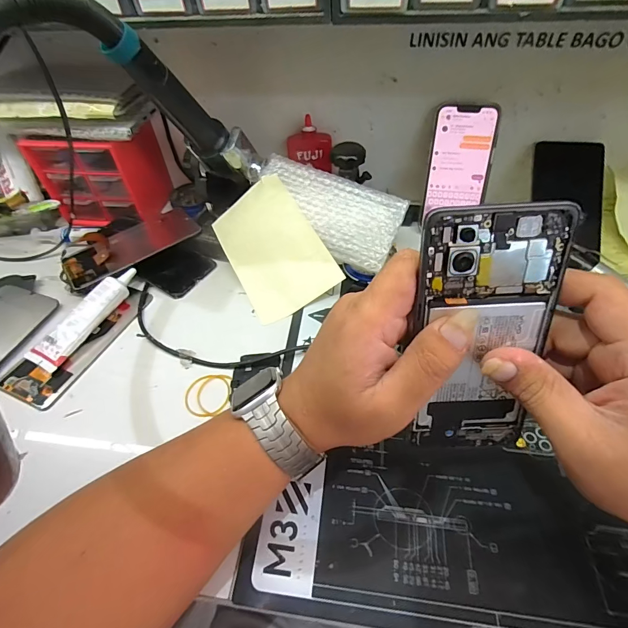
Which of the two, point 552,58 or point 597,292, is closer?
point 597,292

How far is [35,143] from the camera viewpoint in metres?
0.468

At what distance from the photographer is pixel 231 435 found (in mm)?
249

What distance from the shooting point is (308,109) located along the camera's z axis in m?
0.483

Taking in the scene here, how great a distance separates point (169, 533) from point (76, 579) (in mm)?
51

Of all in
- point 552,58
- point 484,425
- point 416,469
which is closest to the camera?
point 484,425

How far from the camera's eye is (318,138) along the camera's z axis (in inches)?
19.02

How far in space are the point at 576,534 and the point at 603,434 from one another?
0.454 ft

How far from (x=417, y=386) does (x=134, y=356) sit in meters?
0.313

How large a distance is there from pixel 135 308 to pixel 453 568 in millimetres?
395

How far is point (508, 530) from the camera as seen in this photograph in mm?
277

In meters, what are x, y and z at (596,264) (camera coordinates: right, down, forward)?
(0.290, -0.051, 0.392)

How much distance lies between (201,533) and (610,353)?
0.802 ft

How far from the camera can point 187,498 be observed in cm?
22.9

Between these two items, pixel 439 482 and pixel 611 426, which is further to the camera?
pixel 439 482

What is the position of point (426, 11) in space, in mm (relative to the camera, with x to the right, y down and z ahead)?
(87, -235, 296)

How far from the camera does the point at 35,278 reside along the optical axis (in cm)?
47.3

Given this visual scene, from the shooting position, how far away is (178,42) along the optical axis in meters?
0.431

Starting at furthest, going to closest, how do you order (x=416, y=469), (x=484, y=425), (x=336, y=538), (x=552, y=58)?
1. (x=552, y=58)
2. (x=416, y=469)
3. (x=336, y=538)
4. (x=484, y=425)

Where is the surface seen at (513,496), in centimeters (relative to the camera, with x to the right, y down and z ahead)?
(15.2, 13.8, 28.9)

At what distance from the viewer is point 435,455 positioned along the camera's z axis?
31.2 cm

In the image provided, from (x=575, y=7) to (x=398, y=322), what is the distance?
0.279 meters

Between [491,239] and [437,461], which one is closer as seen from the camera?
[491,239]
